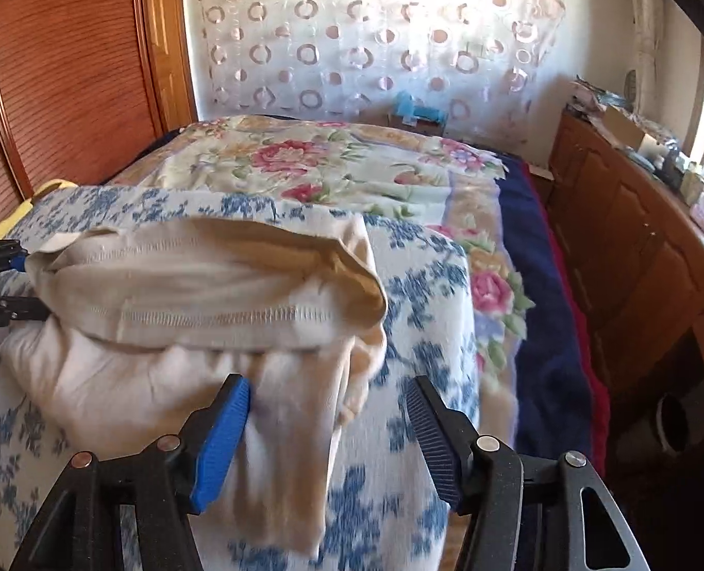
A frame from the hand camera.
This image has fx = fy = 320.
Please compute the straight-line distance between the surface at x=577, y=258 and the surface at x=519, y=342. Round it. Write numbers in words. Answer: One hundred ten centimetres
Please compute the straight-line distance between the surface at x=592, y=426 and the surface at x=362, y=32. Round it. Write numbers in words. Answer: Two hundred four centimetres
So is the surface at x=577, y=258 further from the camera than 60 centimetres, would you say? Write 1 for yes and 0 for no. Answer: 1
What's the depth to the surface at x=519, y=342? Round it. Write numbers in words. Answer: Fifty-six centimetres
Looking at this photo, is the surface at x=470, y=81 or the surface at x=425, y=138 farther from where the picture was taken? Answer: The surface at x=470, y=81
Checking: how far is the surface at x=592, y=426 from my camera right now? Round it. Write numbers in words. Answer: Forty-four centimetres
